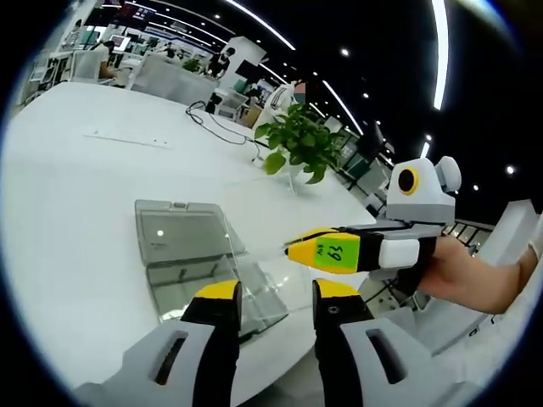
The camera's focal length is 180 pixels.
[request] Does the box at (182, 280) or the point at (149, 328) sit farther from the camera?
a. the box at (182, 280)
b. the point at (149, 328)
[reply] a
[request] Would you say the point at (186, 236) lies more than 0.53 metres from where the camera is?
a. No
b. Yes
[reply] a
